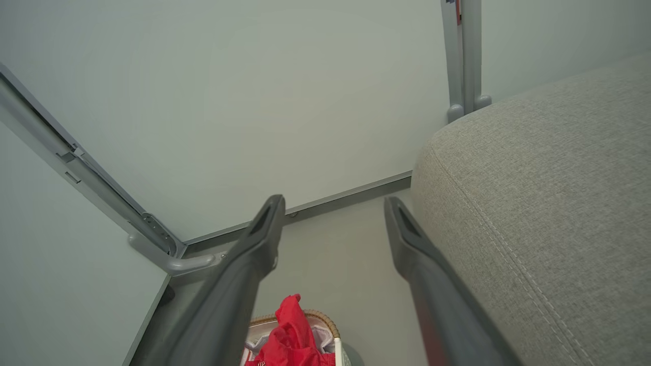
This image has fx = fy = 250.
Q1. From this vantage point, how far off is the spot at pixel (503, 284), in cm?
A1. ~21.0 cm

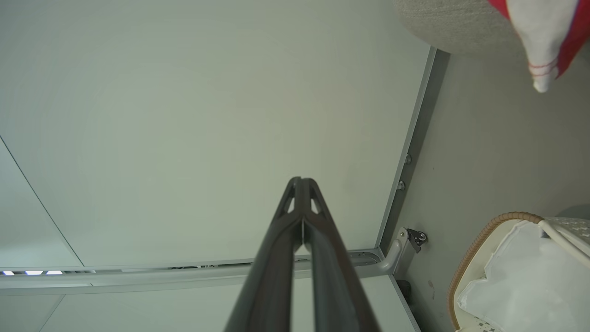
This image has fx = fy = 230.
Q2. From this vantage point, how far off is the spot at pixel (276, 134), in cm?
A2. ~65.2 cm

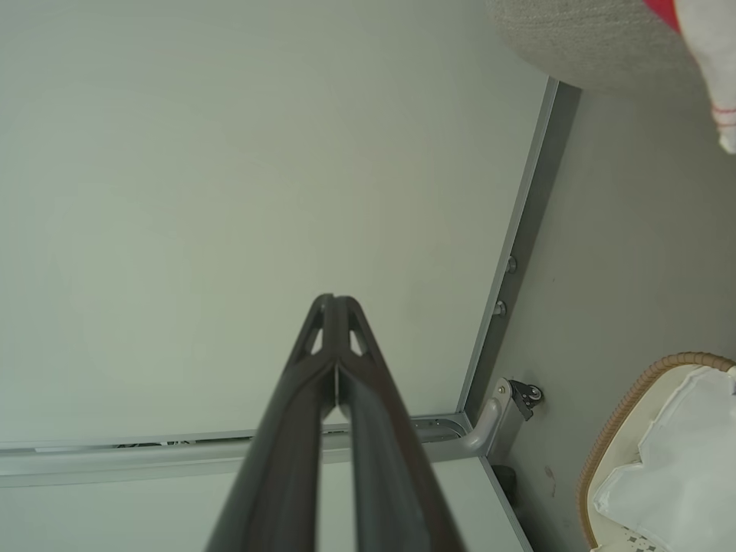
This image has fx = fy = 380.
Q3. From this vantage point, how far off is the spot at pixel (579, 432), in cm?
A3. ~68.3 cm

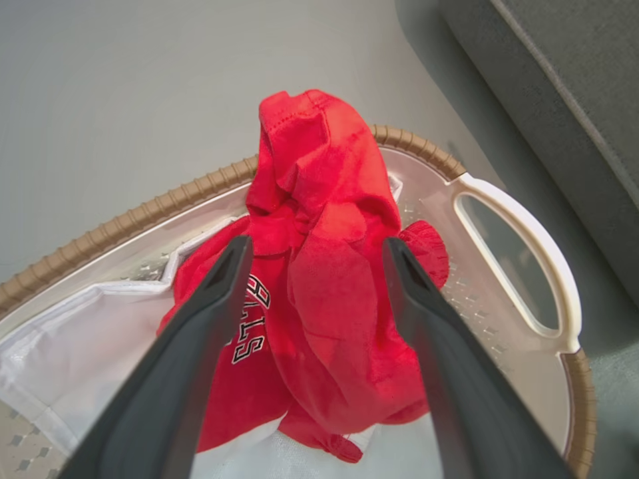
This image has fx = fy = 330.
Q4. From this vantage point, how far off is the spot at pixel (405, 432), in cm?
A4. ~22.7 cm

